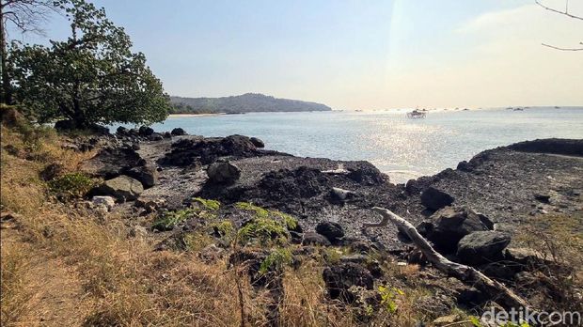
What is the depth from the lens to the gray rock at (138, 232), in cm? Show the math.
Edge pixels: (128, 233), (147, 233)
Actual size across the line of sight ≈ 36.1 cm
Size in the image = 147 − 128 = 19 px
Focal length ≈ 340 px
Depth = focal length × actual size / size in the image = 340 × 36.1 / 19 = 646.0 cm
